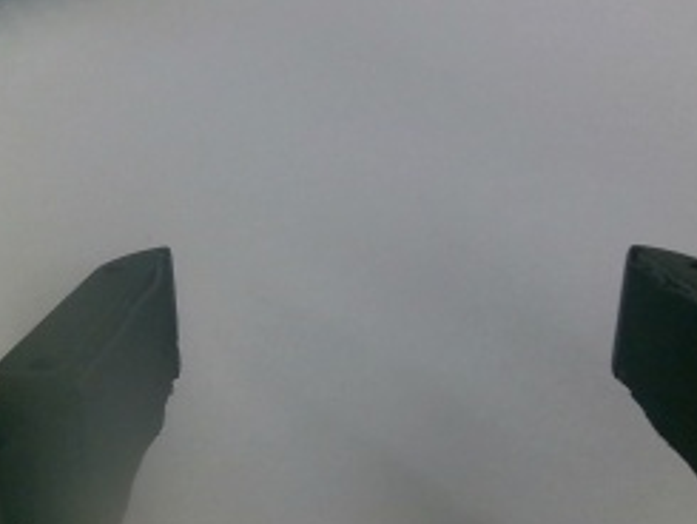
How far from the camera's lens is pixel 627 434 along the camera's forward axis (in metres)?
0.157

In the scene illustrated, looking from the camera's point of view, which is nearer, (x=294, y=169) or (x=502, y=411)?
(x=502, y=411)

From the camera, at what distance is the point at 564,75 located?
0.269m

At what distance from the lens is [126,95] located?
261mm

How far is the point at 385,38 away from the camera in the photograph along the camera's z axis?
0.958 feet

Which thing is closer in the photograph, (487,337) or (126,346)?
(126,346)

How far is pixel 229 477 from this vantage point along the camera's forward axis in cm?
15.1

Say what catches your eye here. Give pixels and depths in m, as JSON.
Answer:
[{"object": "white table", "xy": [422, 118], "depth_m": 0.248}]

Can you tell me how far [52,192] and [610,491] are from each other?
0.200m

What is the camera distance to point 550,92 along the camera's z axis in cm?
26.0

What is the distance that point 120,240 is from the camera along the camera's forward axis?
0.667 feet

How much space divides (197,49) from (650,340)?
25.2 cm

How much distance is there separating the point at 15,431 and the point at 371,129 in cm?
19.6

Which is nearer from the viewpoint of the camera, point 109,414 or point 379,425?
point 109,414

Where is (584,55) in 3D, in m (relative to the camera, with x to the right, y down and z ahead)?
(0.107, -0.094, 0.280)

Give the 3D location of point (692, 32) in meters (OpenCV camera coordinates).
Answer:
(0.165, -0.110, 0.293)

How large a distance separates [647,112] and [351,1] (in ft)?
0.514

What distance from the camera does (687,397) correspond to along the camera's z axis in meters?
0.083
